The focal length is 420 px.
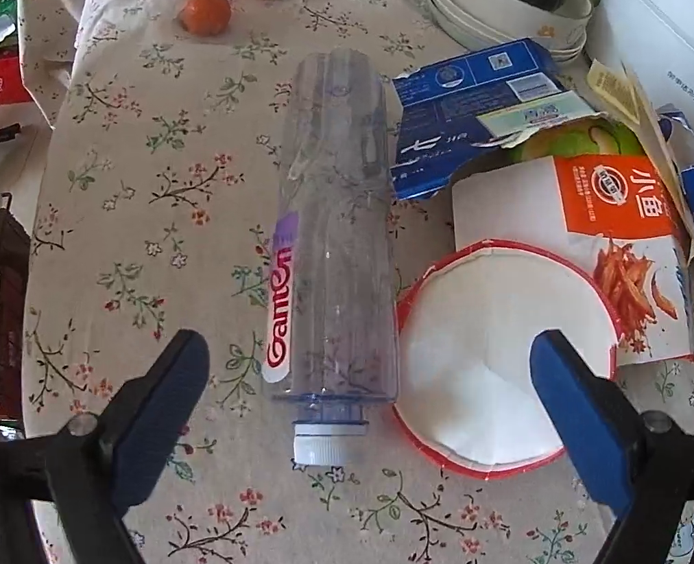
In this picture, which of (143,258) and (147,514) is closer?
(147,514)

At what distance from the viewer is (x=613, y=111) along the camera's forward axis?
0.191 meters

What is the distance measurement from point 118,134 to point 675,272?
36.6 cm

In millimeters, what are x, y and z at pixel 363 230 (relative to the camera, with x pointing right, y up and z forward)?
(7, 23, 188)

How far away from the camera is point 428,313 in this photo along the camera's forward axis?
211 millimetres

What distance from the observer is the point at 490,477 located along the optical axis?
0.616 ft

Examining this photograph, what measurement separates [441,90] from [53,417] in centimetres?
33.1

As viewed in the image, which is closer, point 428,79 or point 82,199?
point 82,199

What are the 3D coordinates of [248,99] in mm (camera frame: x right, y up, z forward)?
(-73, 131, 281)

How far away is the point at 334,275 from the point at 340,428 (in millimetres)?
64

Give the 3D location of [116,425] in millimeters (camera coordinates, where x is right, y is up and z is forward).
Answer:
(-47, -31, 74)

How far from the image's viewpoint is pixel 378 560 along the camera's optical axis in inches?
7.13

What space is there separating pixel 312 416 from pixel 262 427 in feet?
0.158

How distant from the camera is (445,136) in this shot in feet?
0.739

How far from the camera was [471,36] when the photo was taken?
0.319 meters

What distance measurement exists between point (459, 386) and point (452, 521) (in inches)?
3.01

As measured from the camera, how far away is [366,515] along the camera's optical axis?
7.50 inches

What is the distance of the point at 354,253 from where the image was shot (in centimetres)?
18.2

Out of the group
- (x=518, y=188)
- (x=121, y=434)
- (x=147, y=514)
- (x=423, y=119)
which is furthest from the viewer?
(x=423, y=119)

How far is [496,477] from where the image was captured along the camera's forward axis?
0.186m

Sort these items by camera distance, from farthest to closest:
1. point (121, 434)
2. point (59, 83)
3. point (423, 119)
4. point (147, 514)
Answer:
point (59, 83) → point (423, 119) → point (147, 514) → point (121, 434)

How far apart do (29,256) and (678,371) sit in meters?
0.458

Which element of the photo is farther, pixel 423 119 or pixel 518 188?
pixel 423 119
